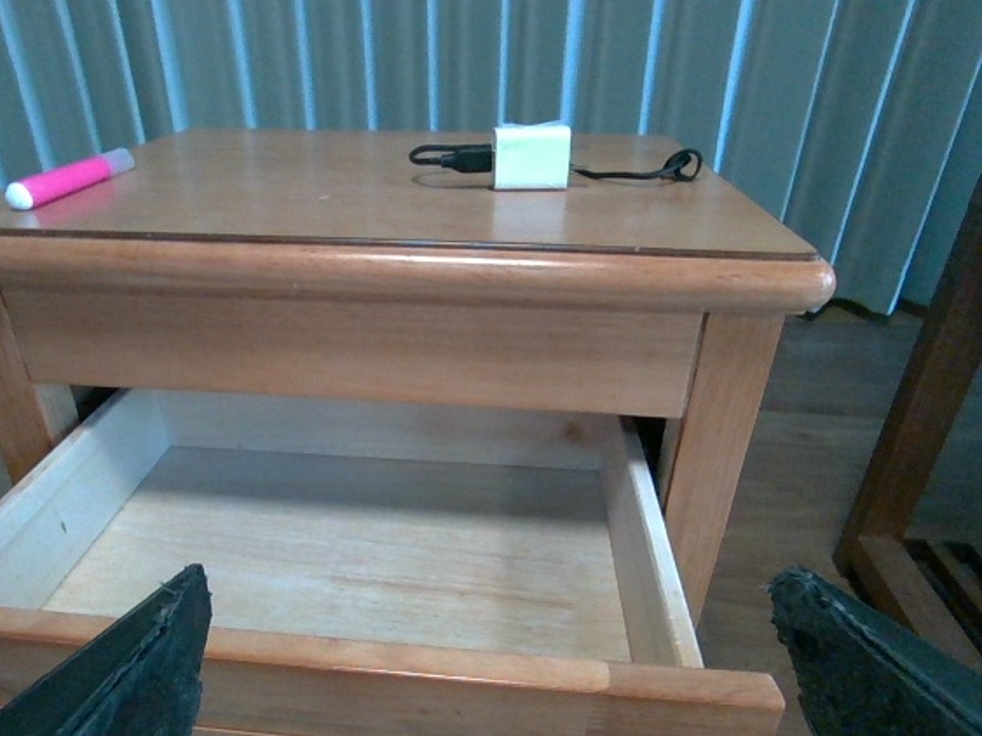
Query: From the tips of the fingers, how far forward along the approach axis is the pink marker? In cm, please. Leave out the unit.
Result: 34.4
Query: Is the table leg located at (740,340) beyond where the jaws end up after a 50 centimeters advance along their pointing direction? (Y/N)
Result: N
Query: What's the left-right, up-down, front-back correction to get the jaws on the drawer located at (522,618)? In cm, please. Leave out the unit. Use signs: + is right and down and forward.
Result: (+4.7, +22.4, +21.4)
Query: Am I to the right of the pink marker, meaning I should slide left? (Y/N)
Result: Y
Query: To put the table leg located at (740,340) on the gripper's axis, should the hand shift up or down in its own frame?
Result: down
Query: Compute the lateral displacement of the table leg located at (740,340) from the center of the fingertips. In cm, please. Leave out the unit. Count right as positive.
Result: +15.1
